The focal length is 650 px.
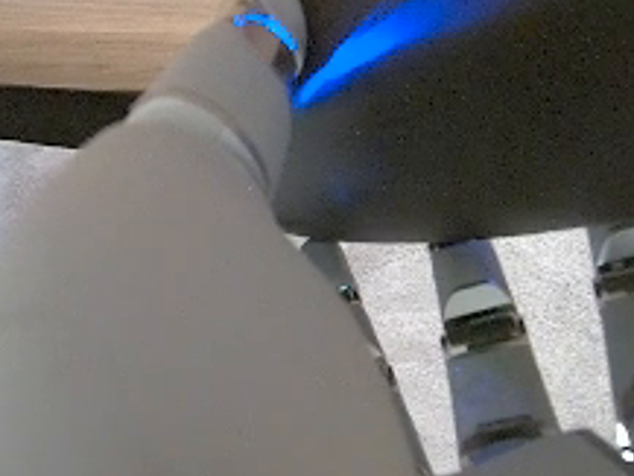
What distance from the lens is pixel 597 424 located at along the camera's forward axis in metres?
0.484

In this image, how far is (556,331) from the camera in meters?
0.501

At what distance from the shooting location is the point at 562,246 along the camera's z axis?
1.671ft

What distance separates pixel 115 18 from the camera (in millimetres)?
506

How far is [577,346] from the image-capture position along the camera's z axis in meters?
0.497
